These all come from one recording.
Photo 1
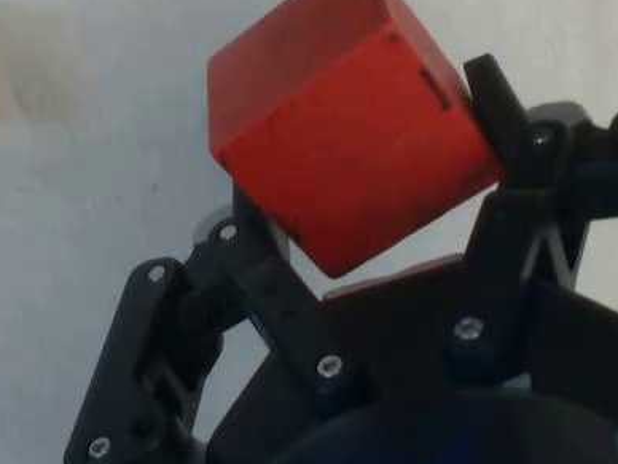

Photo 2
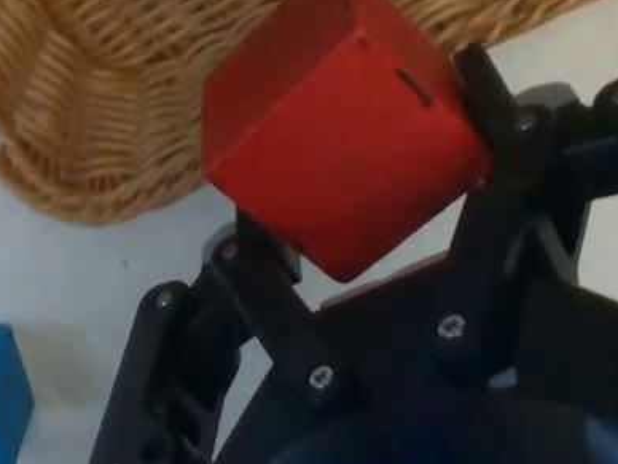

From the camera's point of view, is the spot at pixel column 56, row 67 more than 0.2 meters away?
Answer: Yes.
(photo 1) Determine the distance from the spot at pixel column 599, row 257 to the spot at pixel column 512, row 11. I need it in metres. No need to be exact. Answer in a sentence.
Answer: The vector from the spot at pixel column 599, row 257 to the spot at pixel column 512, row 11 has a length of 0.13 meters.
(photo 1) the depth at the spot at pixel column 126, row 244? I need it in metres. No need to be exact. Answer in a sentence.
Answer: The range from the camera to the spot at pixel column 126, row 244 is 0.45 meters.
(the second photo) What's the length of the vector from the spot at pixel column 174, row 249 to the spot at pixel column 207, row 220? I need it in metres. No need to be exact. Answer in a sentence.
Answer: Going straight from the spot at pixel column 174, row 249 to the spot at pixel column 207, row 220 covers 0.02 meters.
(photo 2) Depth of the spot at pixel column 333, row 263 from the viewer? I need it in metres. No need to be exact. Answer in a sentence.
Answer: Relative to the camera, the spot at pixel column 333, row 263 sits at a depth of 0.22 meters.
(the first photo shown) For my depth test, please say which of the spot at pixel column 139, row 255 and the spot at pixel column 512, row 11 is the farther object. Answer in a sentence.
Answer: Depth comparison of the spot at pixel column 139, row 255 and the spot at pixel column 512, row 11: the farther is the spot at pixel column 139, row 255.
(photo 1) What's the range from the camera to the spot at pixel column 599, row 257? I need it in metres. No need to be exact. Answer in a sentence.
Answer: The range from the camera to the spot at pixel column 599, row 257 is 0.46 meters.
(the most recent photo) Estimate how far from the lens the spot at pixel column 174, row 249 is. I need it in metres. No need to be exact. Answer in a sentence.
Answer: The distance between the lens and the spot at pixel column 174, row 249 is 0.42 meters.
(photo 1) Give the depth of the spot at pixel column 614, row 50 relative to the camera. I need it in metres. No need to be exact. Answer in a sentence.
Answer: The distance from the camera to the spot at pixel column 614, row 50 comes out to 0.40 meters.
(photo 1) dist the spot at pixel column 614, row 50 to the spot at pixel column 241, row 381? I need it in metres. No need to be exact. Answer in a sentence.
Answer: The segment joining the spot at pixel column 614, row 50 and the spot at pixel column 241, row 381 has a length of 0.24 meters.
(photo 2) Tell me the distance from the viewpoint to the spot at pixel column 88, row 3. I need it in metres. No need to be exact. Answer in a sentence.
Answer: The distance between the lens and the spot at pixel column 88, row 3 is 0.34 meters.
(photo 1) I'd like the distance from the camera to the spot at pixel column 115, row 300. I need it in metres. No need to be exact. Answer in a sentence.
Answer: The camera is separated from the spot at pixel column 115, row 300 by 0.47 meters.
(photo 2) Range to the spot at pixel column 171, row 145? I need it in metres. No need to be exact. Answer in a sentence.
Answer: The distance between the lens and the spot at pixel column 171, row 145 is 0.33 meters.
